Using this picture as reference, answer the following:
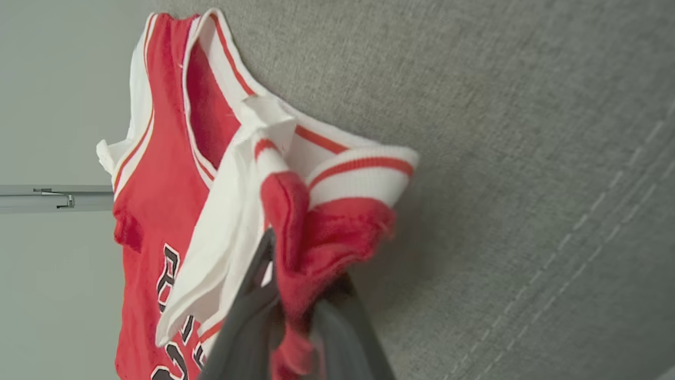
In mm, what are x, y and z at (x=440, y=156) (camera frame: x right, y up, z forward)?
(28, 9, 111)

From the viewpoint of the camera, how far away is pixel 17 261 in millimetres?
661

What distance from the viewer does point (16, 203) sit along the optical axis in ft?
2.013

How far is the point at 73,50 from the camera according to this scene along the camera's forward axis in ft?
1.874

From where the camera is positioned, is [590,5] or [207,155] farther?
[207,155]

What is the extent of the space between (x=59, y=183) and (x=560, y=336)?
795 mm

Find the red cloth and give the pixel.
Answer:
(321, 238)

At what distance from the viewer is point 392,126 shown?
11.8 cm

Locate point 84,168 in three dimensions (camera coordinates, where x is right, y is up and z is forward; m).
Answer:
(-0.480, 0.042, 0.669)

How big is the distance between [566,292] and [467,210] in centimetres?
3.1

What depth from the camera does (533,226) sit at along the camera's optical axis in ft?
0.333

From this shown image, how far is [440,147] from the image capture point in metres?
0.110

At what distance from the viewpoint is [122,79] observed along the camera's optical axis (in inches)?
25.10

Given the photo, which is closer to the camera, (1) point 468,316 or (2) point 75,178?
(1) point 468,316

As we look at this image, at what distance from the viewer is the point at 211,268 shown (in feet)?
0.479

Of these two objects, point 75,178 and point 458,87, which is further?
point 75,178
